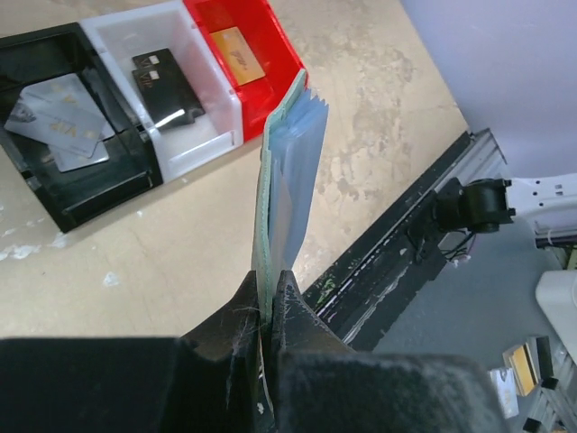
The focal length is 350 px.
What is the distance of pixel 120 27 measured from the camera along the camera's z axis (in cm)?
38.8

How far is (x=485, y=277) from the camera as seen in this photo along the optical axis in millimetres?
734

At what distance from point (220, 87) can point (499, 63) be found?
61.8cm

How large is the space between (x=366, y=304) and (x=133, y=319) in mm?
349

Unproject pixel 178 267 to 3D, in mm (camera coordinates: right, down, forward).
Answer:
(-146, 61, 444)

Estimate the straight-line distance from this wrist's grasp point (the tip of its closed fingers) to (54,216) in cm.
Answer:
30.5

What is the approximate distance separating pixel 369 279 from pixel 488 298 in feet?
1.055

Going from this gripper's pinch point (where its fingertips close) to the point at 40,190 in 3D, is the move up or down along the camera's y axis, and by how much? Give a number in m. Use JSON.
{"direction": "up", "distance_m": 0.052}

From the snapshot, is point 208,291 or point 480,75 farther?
point 480,75

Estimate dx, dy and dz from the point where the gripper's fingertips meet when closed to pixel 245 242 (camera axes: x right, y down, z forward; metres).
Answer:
(-0.058, 0.007, 0.346)

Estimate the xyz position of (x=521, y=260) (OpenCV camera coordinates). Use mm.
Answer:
(533, 95, 810)

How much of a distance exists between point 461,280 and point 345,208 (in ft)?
0.989

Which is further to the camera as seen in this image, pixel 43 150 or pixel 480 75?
pixel 480 75

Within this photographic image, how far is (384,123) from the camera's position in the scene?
0.668 metres

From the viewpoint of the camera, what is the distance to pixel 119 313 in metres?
0.404

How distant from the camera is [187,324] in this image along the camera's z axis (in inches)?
17.27

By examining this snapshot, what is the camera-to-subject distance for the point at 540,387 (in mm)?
756

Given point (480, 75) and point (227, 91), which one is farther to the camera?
point (480, 75)

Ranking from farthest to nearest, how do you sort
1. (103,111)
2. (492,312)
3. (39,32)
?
(492,312)
(103,111)
(39,32)

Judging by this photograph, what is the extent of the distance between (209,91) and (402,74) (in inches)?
17.45

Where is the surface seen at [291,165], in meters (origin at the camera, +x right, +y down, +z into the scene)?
(-0.001, -0.024, 0.153)

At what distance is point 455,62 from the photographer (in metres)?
0.781

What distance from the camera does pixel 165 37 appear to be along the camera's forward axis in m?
0.456

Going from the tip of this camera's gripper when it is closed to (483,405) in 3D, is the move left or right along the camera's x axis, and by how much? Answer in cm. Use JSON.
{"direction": "right", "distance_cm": 2.5}

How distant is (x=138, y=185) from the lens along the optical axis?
1.326ft

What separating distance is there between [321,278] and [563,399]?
2.210 feet

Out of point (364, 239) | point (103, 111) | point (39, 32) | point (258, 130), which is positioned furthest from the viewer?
point (364, 239)
